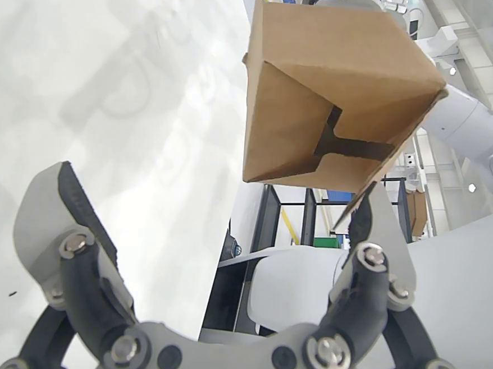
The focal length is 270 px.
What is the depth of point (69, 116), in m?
0.208
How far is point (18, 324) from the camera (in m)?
0.166
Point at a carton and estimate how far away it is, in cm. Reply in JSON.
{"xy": [330, 93], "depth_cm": 12.0}
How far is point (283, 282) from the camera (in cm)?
54.1
